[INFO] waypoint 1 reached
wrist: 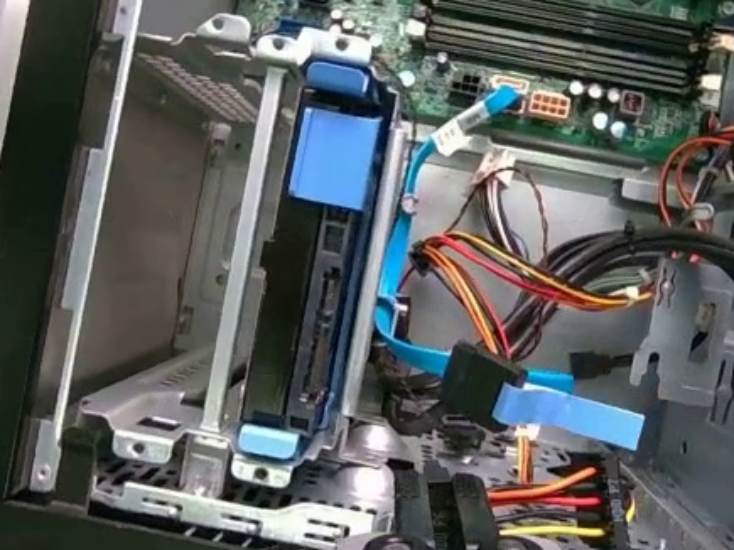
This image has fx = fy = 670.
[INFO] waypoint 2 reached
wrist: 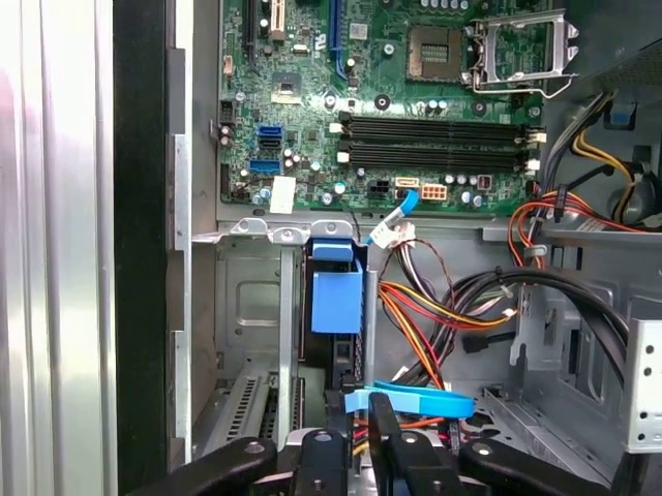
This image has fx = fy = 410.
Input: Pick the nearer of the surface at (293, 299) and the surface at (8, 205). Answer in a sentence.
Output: The surface at (293, 299) is the nearer one.
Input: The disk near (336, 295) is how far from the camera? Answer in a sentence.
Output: It's 173 millimetres away.
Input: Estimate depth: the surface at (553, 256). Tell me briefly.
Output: Estimated at 309 millimetres.
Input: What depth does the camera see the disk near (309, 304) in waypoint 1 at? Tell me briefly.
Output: 196 millimetres, roughly.
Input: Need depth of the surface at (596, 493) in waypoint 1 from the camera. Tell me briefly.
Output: 169 millimetres.
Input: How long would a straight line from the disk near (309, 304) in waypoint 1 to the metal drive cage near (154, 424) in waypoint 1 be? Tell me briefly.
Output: roughly 63 millimetres
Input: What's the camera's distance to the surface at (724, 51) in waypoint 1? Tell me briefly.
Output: Roughly 299 millimetres from the viewpoint.
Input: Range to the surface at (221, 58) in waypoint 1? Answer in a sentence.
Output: Its depth is about 211 millimetres.
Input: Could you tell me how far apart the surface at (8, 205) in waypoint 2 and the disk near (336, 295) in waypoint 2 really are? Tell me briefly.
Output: approx 295 millimetres
